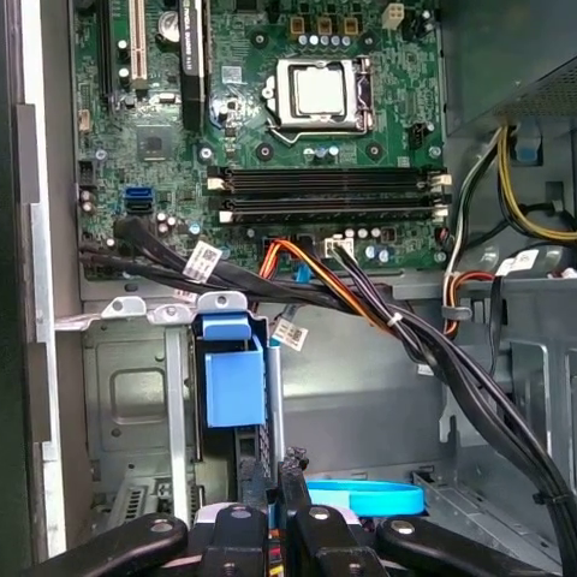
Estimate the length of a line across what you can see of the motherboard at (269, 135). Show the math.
Actual size ≈ 24.3 cm
Edges: (78, 135), (441, 135)
Size in the image = 441 − 78 = 363 px
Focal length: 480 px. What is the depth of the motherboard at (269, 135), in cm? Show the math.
Depth = focal length × actual size / size in the image = 480 × 24.3 / 363 = 32.1 cm
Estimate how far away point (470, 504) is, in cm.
29.9
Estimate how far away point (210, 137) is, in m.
0.307
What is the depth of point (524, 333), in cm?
25.5
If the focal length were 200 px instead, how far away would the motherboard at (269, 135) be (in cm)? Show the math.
Depth = focal length × actual size / size in the image = 200 × 24.3 / 363 = 13.4 cm
